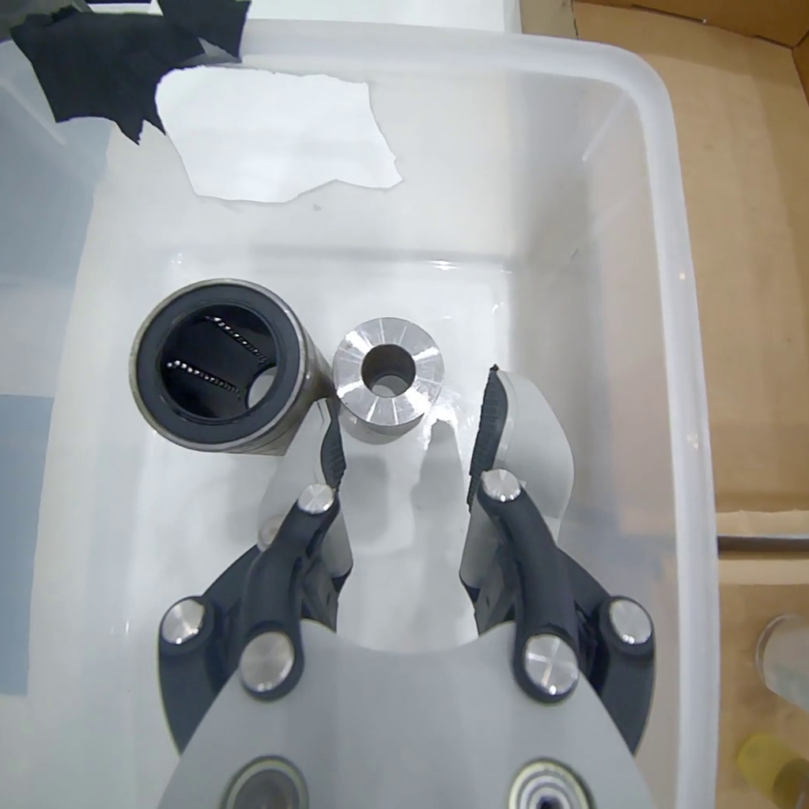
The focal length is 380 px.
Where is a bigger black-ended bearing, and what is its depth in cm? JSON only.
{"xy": [226, 369], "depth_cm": 14.3}
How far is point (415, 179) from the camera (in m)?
0.14
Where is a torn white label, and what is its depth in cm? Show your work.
Location: (251, 134)
Edge pixels: (166, 131), (384, 139)
Size in the image = √((384 - 166)² + (139 - 131)²) = 218 px
Actual size ≈ 7.2 cm
Depth = focal length · actual size / size in the image = 380 · 7.2 / 218 = 12.6 cm
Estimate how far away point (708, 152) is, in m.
0.21
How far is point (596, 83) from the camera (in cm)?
10.0
